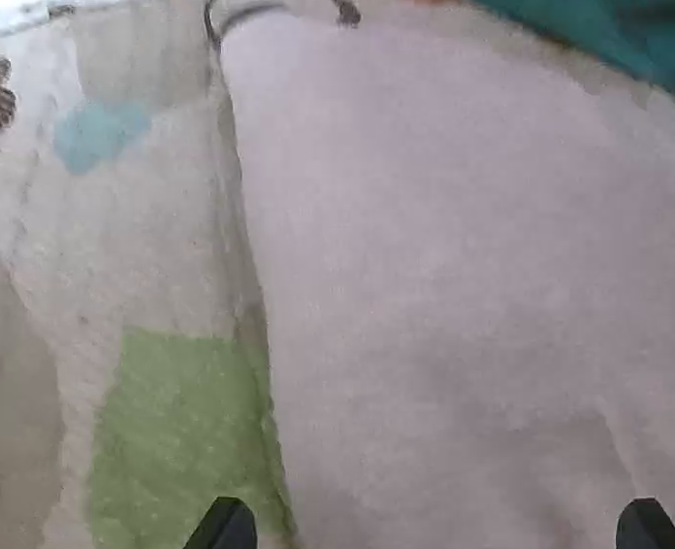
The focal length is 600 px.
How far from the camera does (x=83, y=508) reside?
0.153 meters

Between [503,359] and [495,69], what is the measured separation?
17.3cm

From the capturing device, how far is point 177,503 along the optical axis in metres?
0.157

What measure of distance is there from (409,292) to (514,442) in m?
0.047

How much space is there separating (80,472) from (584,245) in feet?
0.569

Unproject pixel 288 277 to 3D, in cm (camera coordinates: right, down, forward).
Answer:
(-1.3, 0.1, 16.1)

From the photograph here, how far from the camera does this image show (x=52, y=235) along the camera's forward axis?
8.81 inches

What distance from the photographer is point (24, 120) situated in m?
0.272

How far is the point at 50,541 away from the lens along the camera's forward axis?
0.477 feet

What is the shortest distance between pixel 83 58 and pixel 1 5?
0.100 m

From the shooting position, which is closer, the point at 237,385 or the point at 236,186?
the point at 237,385

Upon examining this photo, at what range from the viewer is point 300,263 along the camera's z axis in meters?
0.163

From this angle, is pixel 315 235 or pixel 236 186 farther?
pixel 236 186

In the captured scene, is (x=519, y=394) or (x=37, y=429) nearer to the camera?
(x=519, y=394)

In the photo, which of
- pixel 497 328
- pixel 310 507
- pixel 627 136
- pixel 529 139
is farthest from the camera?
pixel 627 136

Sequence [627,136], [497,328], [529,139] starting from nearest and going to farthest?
1. [497,328]
2. [529,139]
3. [627,136]

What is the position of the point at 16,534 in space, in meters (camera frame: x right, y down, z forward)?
(-0.098, 0.071, 0.145)

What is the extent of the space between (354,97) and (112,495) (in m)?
0.160

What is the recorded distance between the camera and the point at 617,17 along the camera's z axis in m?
0.328

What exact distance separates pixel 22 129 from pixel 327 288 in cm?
21.1

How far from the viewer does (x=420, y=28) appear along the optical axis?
1.166 ft

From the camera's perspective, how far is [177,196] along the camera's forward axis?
9.41 inches

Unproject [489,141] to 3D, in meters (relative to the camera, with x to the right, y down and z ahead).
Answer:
(0.055, -0.051, 0.214)
